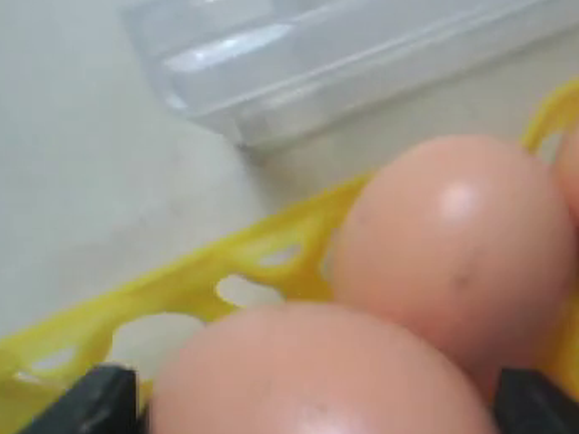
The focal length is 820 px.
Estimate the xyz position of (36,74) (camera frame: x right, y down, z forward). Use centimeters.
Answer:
(-6.2, -3.5, 20.5)

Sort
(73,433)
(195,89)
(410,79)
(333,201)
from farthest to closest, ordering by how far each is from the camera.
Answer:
(410,79) → (333,201) → (195,89) → (73,433)

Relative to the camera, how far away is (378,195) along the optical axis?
0.468 feet

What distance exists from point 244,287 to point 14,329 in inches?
2.45

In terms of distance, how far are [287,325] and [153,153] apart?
10.3 centimetres

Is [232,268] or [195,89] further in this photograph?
[232,268]

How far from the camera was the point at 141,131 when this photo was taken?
204mm

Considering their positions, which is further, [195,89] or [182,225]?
[182,225]

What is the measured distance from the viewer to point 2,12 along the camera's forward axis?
0.205 m

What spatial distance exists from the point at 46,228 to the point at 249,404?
12.1cm

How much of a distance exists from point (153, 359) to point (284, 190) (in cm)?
5.3

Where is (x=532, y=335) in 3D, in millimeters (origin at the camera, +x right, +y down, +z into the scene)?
(40, 20, 136)

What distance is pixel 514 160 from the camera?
13.8cm

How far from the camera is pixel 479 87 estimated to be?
0.197 m

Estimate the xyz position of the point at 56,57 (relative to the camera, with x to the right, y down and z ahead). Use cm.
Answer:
(-5.7, -3.9, 20.5)

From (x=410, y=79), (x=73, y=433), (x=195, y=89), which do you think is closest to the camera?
(x=73, y=433)

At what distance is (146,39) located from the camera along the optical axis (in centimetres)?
13.5

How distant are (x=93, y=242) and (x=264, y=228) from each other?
5.8 centimetres

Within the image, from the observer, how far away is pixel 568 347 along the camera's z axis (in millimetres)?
152

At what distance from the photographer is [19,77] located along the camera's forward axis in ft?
0.675

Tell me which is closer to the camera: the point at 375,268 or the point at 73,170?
the point at 375,268

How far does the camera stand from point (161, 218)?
20.5 cm

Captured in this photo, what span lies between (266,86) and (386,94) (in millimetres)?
71
